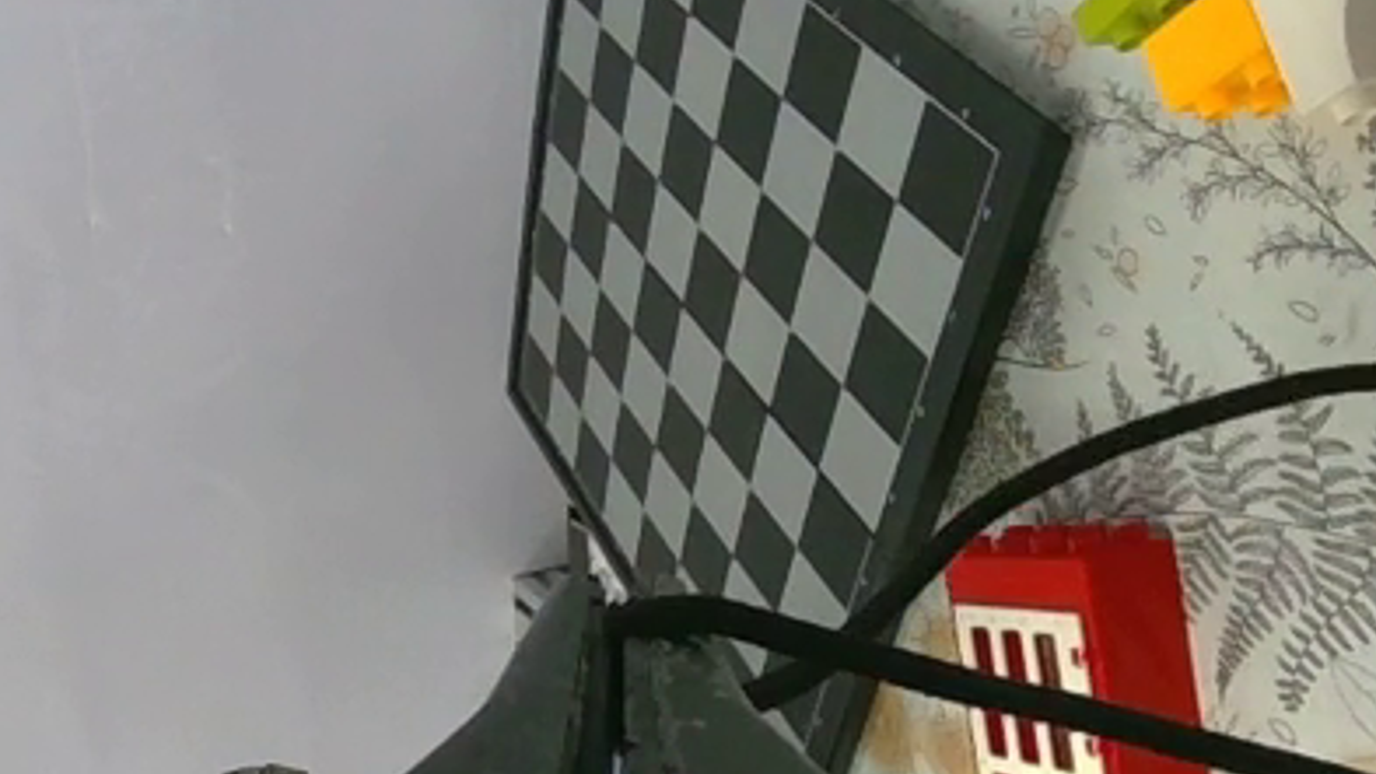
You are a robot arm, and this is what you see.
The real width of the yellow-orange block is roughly 1 inch.
